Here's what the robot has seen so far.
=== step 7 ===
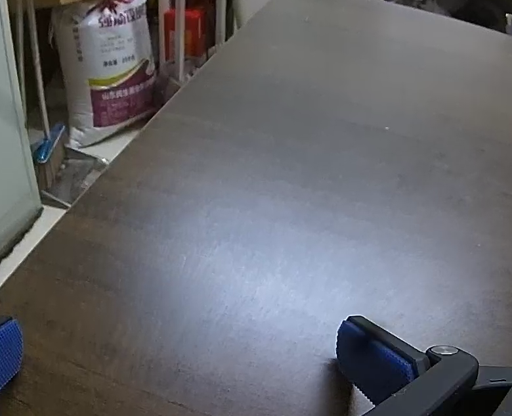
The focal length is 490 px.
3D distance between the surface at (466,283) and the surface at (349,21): 357 mm
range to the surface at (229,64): 351 mm
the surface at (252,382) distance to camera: 150 mm
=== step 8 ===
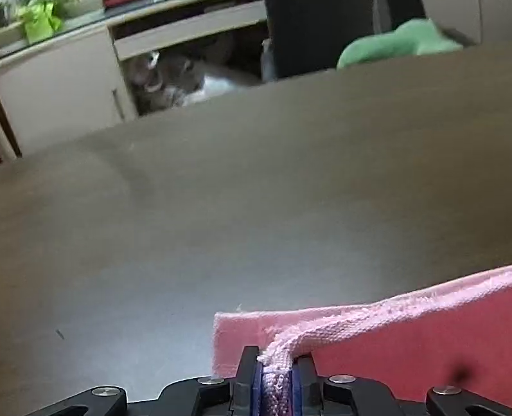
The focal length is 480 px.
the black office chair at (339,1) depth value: 1260 mm
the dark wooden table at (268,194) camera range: 330 mm
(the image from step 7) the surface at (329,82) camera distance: 343 mm
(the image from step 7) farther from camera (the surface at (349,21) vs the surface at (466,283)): the surface at (349,21)
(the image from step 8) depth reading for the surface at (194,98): 1520 mm
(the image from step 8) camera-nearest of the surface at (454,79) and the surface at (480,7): the surface at (454,79)
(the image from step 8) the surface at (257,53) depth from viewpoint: 1724 mm
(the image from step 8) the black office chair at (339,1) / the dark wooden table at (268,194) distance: 1118 mm
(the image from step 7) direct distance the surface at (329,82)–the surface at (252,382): 247 mm
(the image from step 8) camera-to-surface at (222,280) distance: 258 mm
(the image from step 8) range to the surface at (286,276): 251 mm
